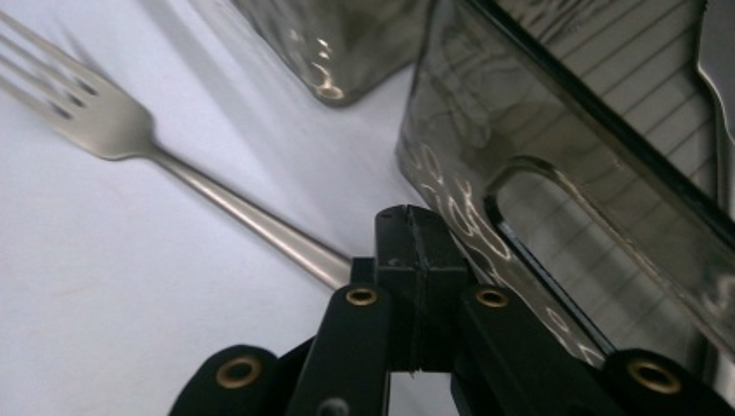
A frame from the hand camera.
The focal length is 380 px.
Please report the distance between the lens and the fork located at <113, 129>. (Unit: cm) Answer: about 12.9 centimeters
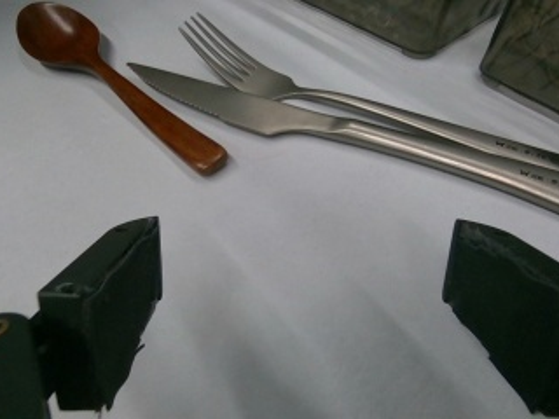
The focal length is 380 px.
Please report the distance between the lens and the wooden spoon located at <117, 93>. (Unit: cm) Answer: about 18.9 centimeters
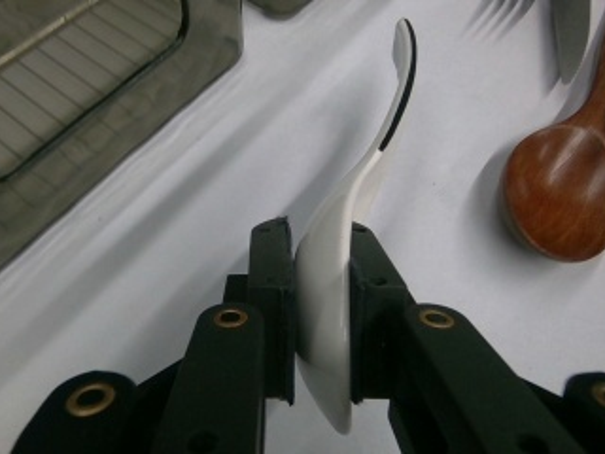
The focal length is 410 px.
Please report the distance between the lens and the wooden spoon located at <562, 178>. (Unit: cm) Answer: about 15.0 centimeters
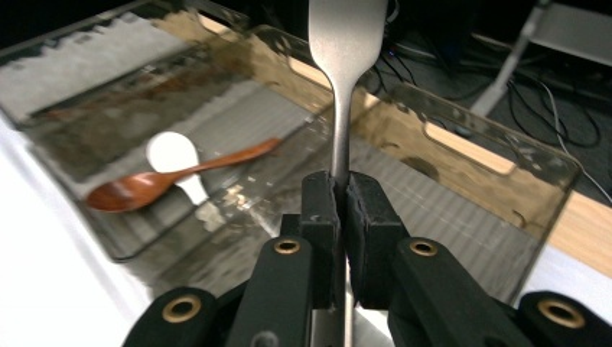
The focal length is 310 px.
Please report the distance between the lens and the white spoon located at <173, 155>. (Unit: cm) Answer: about 31.6 centimeters
